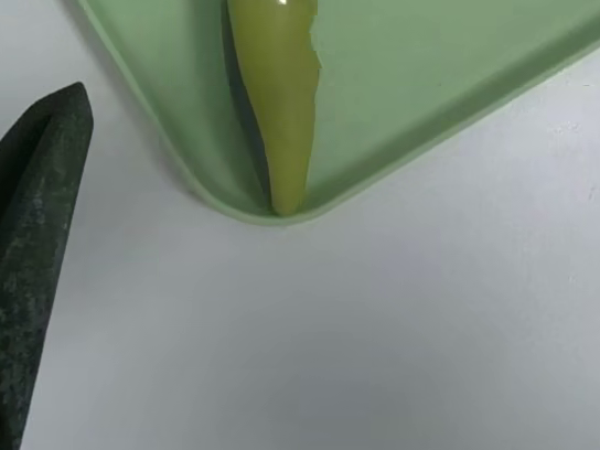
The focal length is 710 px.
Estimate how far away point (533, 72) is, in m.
0.250
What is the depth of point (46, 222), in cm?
10.1
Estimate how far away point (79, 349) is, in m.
0.244
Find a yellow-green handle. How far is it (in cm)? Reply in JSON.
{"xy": [269, 21], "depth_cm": 21.0}
